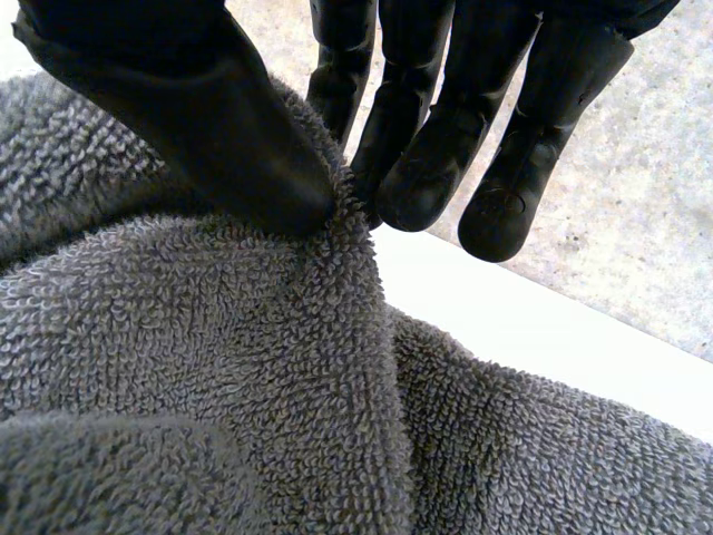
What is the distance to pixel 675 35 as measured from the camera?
0.509m

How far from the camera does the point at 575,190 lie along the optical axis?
22.76 inches

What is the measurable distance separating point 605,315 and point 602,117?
10.06 inches

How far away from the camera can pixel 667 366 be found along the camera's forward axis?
0.486 m

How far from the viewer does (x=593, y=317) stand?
556 mm

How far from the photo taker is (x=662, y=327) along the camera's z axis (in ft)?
1.814

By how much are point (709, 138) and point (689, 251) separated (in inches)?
5.22

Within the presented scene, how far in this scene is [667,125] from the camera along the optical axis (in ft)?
1.716

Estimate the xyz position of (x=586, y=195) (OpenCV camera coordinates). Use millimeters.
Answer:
(307, -89, 573)

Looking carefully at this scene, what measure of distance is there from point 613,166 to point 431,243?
248mm

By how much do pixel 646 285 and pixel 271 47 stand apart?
692 millimetres

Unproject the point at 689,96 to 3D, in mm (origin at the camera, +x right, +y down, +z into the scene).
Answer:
(395, -196, 510)

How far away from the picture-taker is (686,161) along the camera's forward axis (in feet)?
1.703

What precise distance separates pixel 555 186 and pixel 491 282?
171 mm

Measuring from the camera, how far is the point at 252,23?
77.9 centimetres

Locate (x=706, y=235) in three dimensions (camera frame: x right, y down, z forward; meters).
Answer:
(0.424, -0.033, 0.520)

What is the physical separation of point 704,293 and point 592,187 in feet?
0.599

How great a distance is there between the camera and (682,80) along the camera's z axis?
0.511 metres
